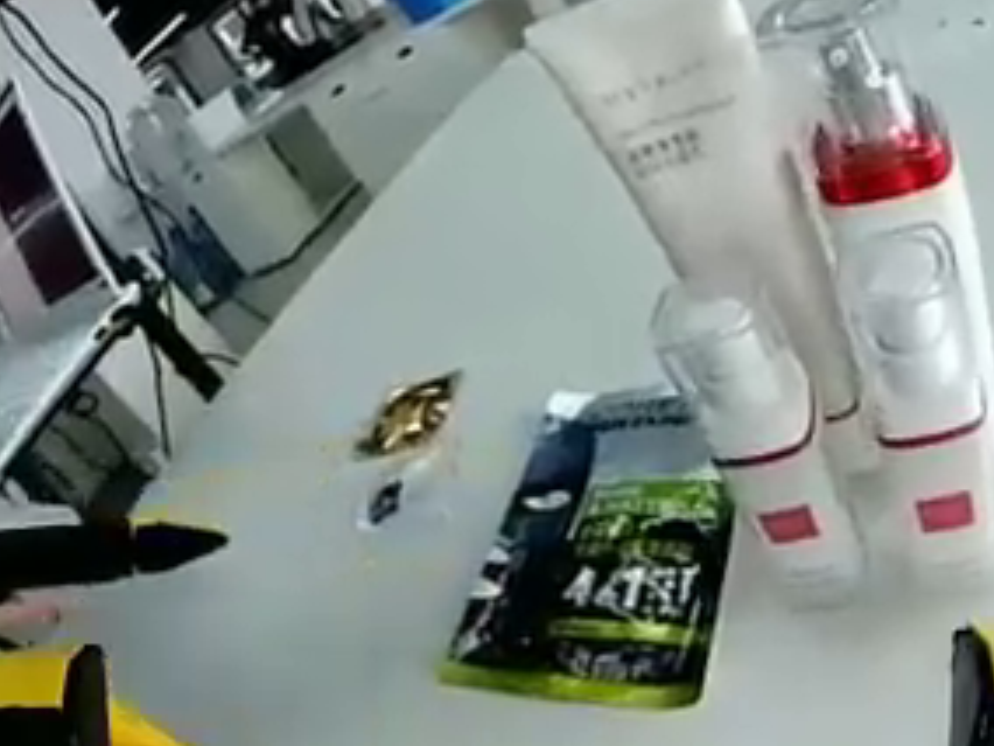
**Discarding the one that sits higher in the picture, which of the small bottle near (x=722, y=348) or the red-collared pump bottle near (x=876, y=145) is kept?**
The small bottle.

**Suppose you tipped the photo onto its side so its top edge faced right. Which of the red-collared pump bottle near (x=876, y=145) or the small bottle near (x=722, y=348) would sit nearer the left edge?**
The small bottle.

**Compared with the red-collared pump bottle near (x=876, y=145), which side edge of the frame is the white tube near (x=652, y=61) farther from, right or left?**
Right.

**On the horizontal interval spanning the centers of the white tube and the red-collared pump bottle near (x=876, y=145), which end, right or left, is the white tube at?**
Left.

